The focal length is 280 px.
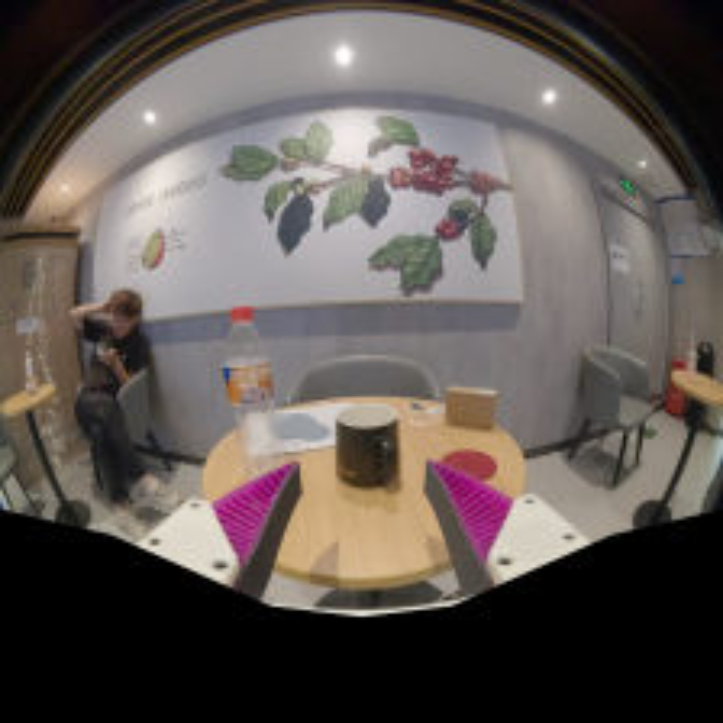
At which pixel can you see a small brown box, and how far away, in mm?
(472, 408), 522 mm

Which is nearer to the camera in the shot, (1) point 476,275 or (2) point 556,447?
(1) point 476,275

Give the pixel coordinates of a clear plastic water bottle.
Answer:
(250, 379)

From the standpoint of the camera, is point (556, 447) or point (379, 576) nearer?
point (379, 576)

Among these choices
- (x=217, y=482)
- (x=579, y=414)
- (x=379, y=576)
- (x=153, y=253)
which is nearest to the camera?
(x=379, y=576)

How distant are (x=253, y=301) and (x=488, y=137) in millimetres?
1755

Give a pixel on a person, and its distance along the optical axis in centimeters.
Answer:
[121,363], 121.0 centimeters

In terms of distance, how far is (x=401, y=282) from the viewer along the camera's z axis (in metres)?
1.38

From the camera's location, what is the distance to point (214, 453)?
437 millimetres

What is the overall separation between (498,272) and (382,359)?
0.80m

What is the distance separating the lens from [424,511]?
0.30 metres

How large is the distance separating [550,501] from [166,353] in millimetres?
2500

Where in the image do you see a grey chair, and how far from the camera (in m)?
(366, 379), 1.356 m

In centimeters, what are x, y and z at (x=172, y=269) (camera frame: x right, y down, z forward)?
(-113.8, -54.6, 135.1)

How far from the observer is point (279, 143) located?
3.953ft

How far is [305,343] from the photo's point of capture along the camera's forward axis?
1.49 meters

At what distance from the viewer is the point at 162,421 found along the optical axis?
62.69 inches

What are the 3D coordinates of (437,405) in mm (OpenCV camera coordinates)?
(186, 110, 673)

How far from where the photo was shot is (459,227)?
51.80 inches

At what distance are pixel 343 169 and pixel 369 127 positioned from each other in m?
0.35

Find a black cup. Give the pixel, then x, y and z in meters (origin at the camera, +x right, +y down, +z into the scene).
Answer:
[369, 450], at (0.010, 0.116, 0.352)

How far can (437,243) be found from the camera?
1.34 m

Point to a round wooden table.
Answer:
(363, 524)
